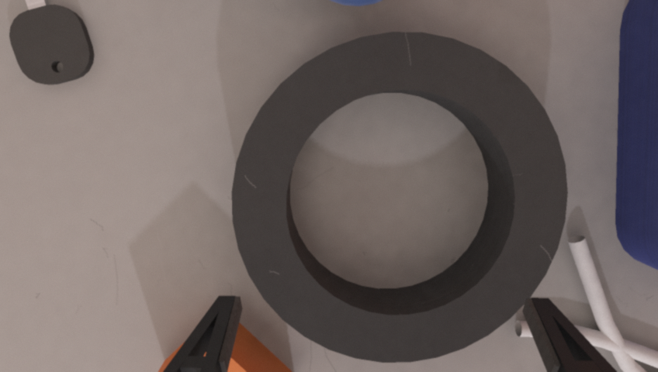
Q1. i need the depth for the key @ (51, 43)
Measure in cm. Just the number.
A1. 16.0

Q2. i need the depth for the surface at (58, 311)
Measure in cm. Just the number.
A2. 17.9

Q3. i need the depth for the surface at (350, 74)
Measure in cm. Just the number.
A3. 14.5

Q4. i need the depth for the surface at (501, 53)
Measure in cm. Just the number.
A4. 16.9

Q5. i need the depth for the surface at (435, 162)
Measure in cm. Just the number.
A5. 17.4

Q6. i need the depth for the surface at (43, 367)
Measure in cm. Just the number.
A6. 18.3

